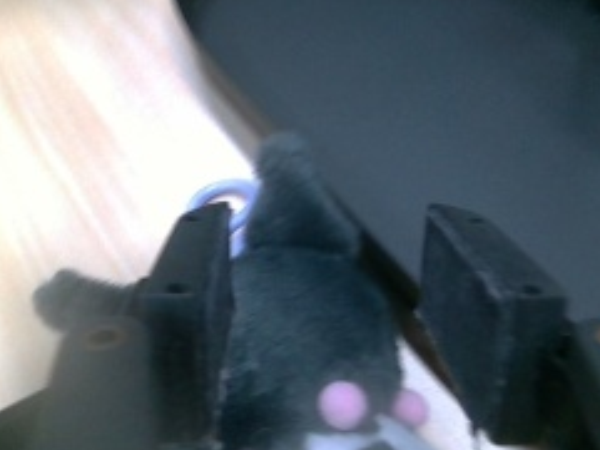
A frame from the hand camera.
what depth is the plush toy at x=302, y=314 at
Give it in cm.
about 13.6 cm

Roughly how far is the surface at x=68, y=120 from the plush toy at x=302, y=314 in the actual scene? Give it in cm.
about 14.8 cm

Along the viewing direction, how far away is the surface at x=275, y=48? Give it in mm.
about 226 mm

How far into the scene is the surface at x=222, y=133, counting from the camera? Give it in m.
about 0.213 m

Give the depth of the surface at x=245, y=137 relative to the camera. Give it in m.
about 0.210 m

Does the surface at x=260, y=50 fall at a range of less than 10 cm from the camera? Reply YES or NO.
NO

